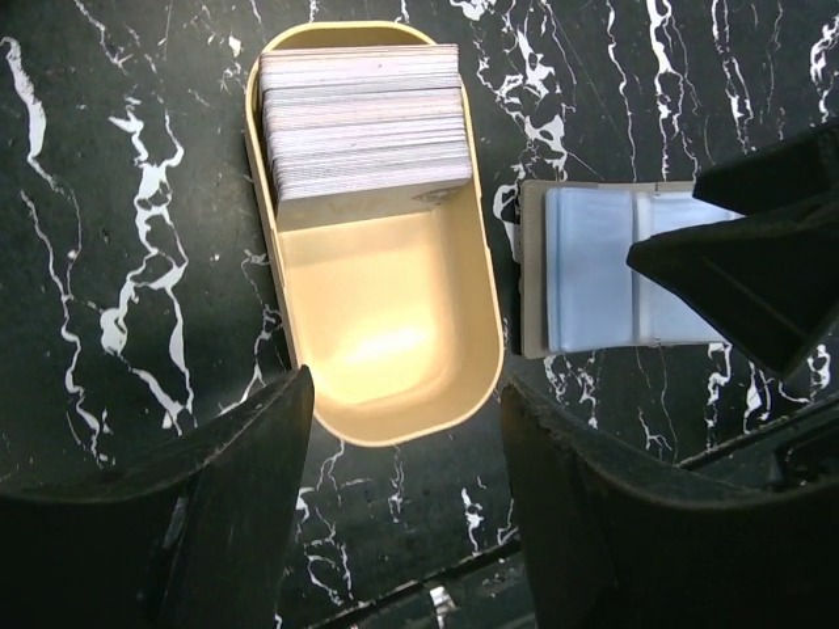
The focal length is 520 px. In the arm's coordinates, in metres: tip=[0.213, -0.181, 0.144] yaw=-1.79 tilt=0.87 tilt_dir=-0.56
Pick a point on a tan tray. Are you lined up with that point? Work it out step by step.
Tan tray: at (388, 302)
Where the gripper would land, going straight down: (320, 339)
Offset right in the image ≈ 0.037 m
Offset up in the image ≈ 0.018 m
Image right, in the arm's axes = (cos(yaw), sin(yaw)) = (cos(-1.79), sin(-1.79)) = (-0.217, -0.976)
Image up, in the arm's axes = (-sin(yaw), cos(yaw)) = (0.976, -0.217)
Move = offset right × image right + offset up × image up = 0.037 × (-0.217, -0.976) + 0.018 × (0.976, -0.217) = (0.010, -0.040) m
Target = tip + move = (0.213, -0.181) + (0.010, -0.040) = (0.223, -0.221) m
Length of the move = √(0.010² + (-0.040)²) = 0.041 m
Lined up (within 0.02 m)? 0.041 ≥ 0.02, so no
